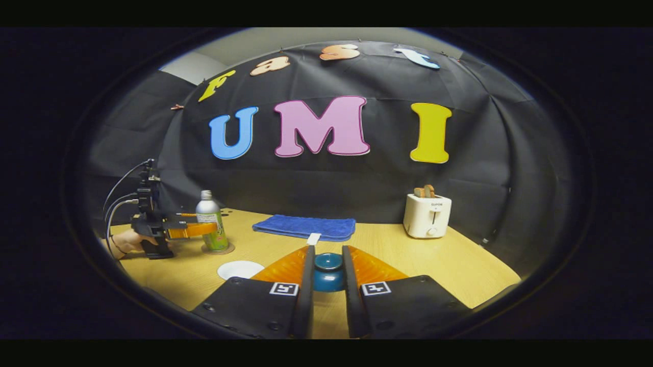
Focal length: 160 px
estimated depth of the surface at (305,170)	55.0 cm.
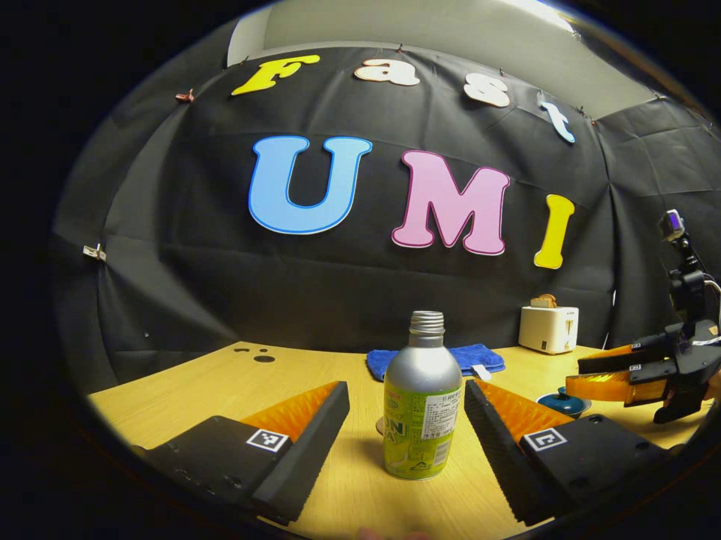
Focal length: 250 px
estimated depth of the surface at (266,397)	32.9 cm.
